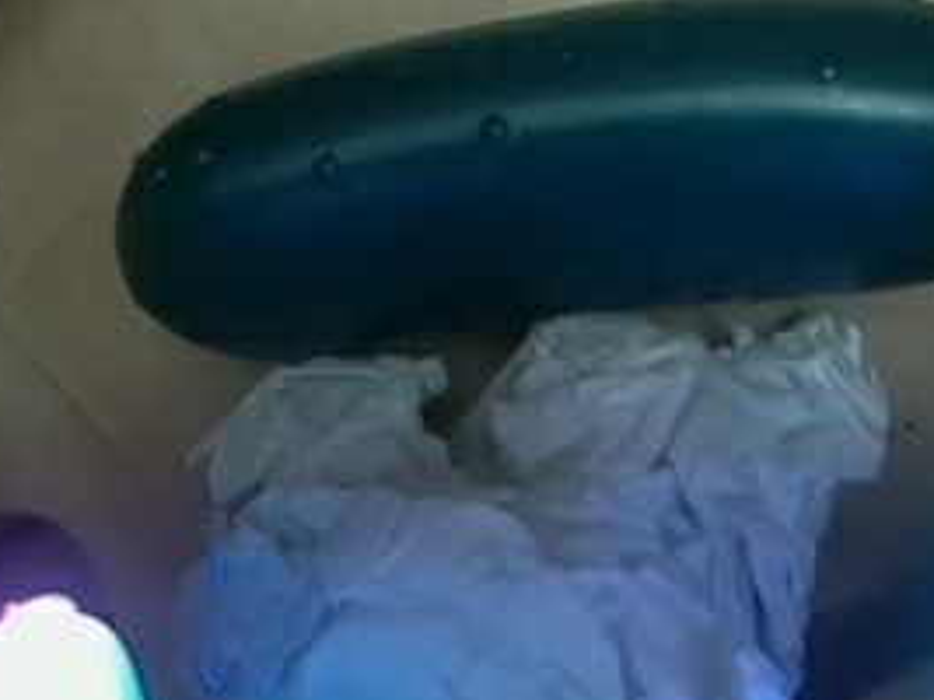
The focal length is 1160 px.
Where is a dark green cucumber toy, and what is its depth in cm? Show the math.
Location: (638, 155)
Endpoints: (572, 13), (608, 305)
Apparent size = sqrt((608 - 572)^2 + (305 - 13)^2) = 294 px
Actual size: about 2.3 cm
Depth = focal length * actual size / apparent size = 1160 * 2.3 / 294 = 9.1 cm
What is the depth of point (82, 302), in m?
0.112
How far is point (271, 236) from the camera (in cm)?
8.9
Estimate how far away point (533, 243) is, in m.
0.088
